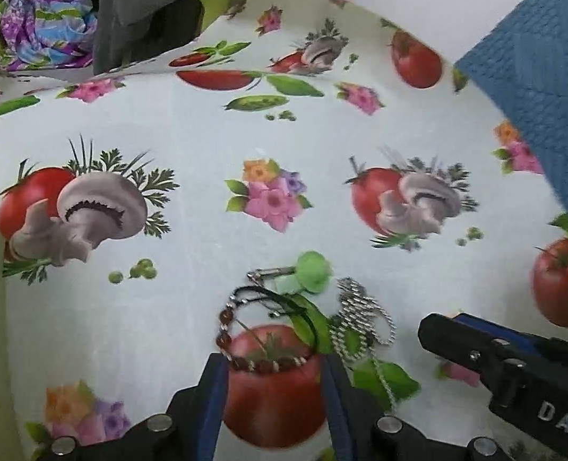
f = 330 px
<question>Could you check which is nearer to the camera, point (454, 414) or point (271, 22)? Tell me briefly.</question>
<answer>That would be point (454, 414).</answer>
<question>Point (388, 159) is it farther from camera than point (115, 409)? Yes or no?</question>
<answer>Yes.</answer>
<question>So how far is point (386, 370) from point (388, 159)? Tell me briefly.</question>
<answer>Somewhere around 17.3 cm.</answer>
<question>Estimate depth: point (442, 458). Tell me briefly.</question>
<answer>Maybe 5.7 cm.</answer>
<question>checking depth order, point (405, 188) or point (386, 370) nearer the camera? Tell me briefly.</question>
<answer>I'd say point (386, 370).</answer>
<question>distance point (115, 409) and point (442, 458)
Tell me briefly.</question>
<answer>It's about 13.4 cm.</answer>
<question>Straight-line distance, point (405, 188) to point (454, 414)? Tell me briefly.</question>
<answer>Roughly 17.5 cm.</answer>
